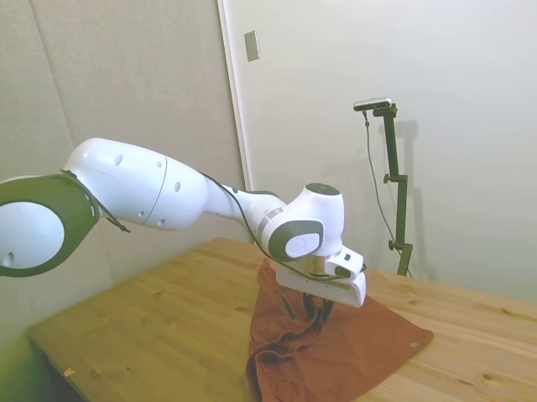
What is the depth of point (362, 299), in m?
0.668
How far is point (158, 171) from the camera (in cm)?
44.9
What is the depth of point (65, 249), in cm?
35.8
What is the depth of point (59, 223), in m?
0.348
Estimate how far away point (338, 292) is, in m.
0.693
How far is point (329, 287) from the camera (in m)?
0.699
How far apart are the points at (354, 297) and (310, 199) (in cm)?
23.5
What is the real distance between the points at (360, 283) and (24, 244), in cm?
54.8
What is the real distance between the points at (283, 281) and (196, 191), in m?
0.369
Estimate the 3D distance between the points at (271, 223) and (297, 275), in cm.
19.3
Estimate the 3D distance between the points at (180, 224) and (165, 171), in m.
0.080
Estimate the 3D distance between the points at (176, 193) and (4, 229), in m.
0.190
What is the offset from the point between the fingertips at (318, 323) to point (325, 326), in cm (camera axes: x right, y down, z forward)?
1.2, -0.2, -2.2
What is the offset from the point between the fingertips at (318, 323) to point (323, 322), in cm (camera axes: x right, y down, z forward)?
0.8, -1.3, -2.4
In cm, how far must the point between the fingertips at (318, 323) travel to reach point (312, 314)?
3.0
